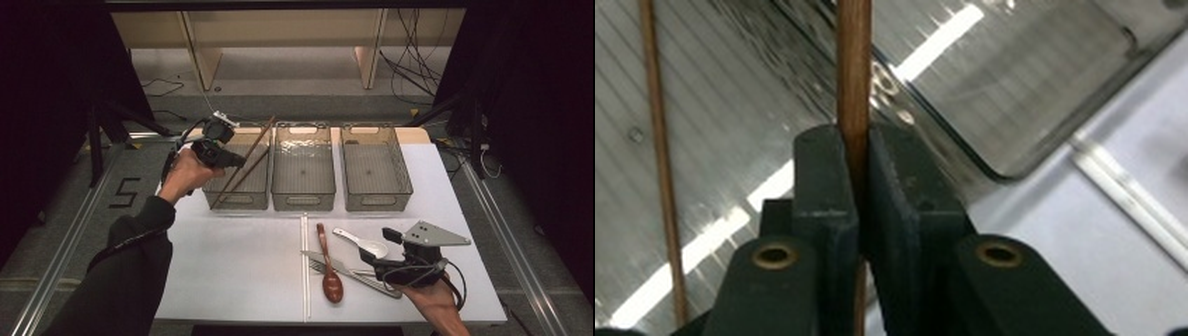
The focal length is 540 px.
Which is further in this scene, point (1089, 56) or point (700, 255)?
point (1089, 56)

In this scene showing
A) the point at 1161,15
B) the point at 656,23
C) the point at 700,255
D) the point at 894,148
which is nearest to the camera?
the point at 894,148

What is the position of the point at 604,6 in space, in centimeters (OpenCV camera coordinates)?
(-15.5, -8.7, 26.8)

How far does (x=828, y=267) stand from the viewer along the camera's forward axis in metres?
0.074

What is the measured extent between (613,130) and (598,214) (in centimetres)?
4.3

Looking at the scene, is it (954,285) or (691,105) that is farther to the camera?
(691,105)

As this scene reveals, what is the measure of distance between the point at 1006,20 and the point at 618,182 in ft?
0.726

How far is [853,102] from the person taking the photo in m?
0.088

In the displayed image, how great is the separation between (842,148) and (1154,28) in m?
0.265

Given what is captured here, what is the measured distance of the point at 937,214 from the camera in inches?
2.99

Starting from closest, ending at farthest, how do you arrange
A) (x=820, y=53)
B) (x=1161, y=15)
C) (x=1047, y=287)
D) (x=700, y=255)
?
(x=1047, y=287), (x=820, y=53), (x=700, y=255), (x=1161, y=15)

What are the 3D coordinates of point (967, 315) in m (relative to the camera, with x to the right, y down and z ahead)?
(0.009, 0.018, 0.068)

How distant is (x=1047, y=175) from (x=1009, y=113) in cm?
3.6

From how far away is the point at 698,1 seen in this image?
277mm

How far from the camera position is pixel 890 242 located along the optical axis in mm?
82

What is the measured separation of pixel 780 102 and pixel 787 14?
0.206ft

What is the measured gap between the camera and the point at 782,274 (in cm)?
6.5

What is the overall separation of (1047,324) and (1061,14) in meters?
0.281

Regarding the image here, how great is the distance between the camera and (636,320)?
233mm

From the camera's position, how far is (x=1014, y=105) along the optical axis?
11.50 inches

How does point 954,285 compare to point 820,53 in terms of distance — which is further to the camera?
point 820,53

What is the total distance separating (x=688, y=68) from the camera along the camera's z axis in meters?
0.267

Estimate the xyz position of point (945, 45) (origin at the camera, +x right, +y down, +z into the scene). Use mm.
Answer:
(28, -66, 294)
